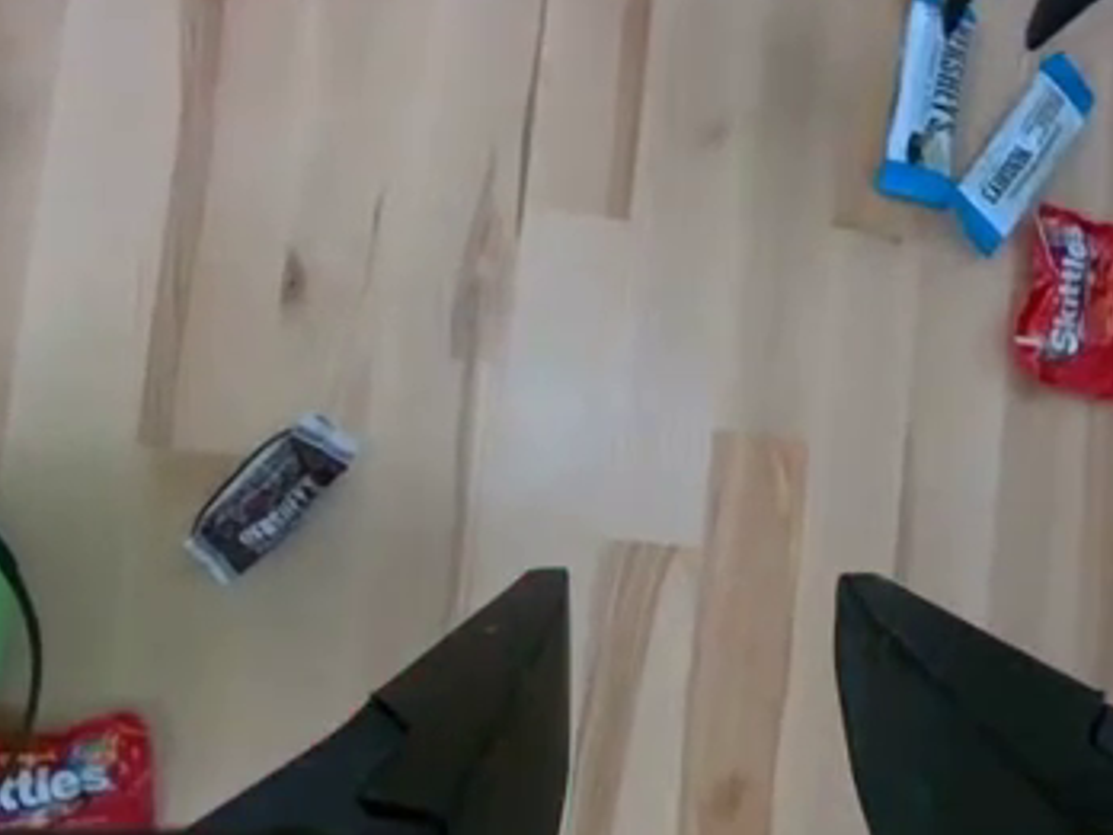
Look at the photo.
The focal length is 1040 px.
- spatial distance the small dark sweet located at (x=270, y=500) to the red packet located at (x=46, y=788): 12.4 cm
